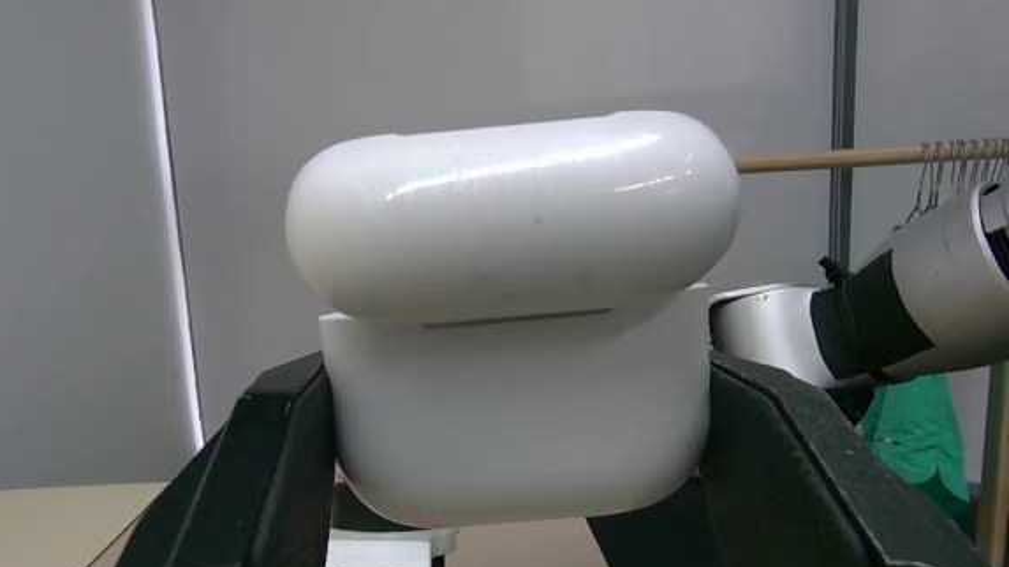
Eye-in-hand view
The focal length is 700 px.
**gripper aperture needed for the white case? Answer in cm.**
Approx. 4.9 centimeters.

